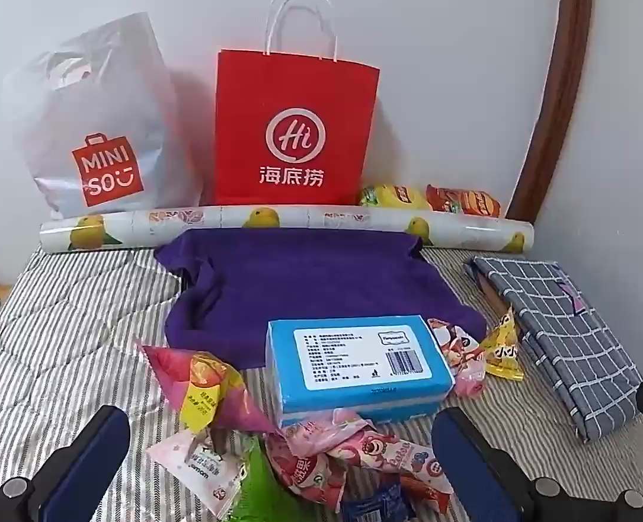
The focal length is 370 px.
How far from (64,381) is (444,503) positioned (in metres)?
0.371

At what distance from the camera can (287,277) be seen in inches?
18.60

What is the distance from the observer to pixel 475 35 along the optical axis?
57.0cm

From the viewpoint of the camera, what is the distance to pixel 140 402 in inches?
11.22

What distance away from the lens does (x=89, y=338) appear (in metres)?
0.333

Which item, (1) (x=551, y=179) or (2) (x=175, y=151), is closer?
(2) (x=175, y=151)

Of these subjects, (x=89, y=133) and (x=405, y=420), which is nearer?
(x=405, y=420)

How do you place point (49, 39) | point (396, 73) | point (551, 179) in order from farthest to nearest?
point (551, 179)
point (396, 73)
point (49, 39)

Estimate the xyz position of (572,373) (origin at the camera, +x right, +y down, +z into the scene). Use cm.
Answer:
(32.5, 12.8, 36.8)

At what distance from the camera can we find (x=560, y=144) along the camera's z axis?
686 mm

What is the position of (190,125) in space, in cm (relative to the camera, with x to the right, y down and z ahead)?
(-21.4, -23.5, 56.1)

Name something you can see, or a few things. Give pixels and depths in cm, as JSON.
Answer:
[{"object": "lemon-print roll", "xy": [290, 217], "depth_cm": 51.8}, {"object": "blue box", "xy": [356, 365], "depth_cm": 29.4}, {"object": "red paper bag", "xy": [295, 125], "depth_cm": 49.8}, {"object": "purple towel", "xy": [306, 285], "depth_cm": 46.5}, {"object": "folded checked cloth", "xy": [560, 333], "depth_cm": 44.4}, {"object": "white Miniso plastic bag", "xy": [98, 131], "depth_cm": 39.4}]

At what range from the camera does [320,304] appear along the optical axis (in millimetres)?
439

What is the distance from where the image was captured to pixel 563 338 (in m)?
0.436

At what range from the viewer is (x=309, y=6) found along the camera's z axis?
0.494m

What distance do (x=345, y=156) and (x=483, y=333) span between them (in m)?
0.322

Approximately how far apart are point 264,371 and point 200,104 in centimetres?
44.6

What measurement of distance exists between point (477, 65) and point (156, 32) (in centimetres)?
58.4
